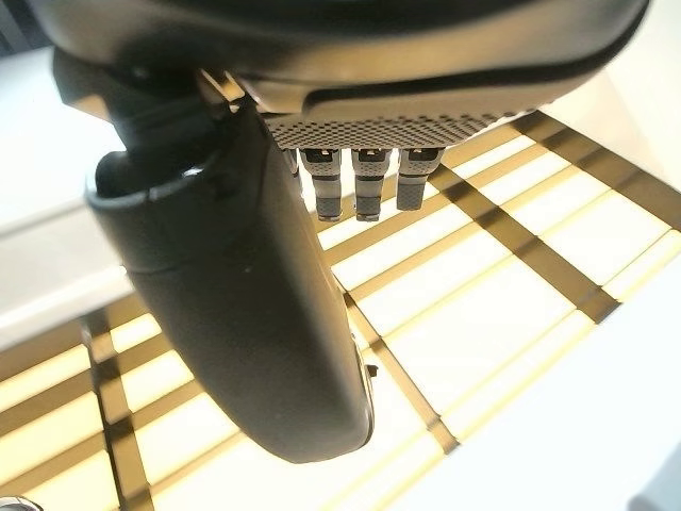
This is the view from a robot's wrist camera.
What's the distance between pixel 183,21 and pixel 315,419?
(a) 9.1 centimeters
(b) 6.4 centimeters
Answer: (a) 9.1 centimeters
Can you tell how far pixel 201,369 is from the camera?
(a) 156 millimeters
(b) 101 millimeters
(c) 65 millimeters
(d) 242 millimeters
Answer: (c) 65 millimeters
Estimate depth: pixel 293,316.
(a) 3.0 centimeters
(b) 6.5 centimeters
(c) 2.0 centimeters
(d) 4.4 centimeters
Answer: (b) 6.5 centimeters
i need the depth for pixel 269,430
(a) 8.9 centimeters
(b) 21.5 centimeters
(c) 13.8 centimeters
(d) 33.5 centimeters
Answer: (a) 8.9 centimeters
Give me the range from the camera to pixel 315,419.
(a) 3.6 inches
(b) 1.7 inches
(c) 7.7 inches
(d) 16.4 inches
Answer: (a) 3.6 inches
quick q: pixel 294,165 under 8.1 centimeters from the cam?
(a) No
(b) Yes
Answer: (a) No
